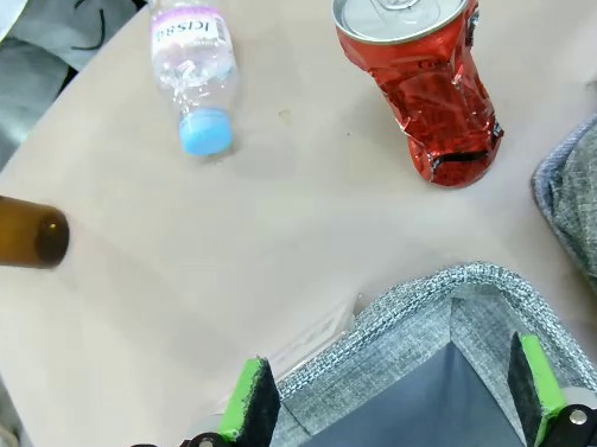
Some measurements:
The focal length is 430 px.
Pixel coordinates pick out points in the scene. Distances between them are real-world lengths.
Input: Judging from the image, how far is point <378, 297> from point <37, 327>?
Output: 0.297 m
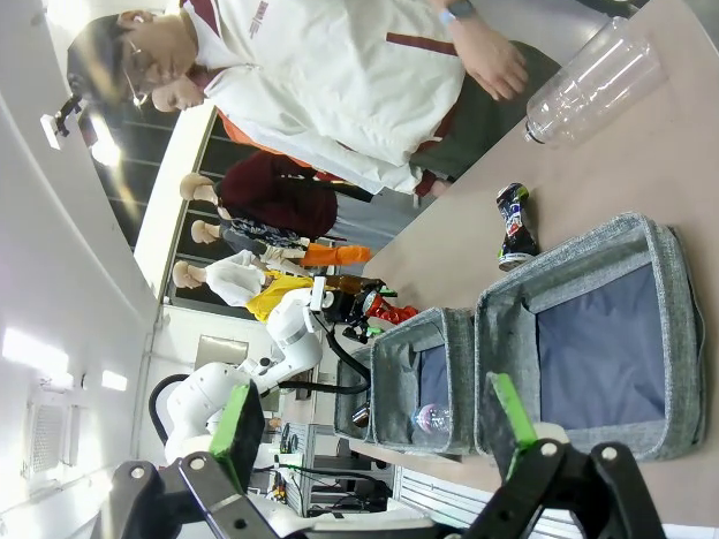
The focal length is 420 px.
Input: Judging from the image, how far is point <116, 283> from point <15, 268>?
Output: 1.851 m
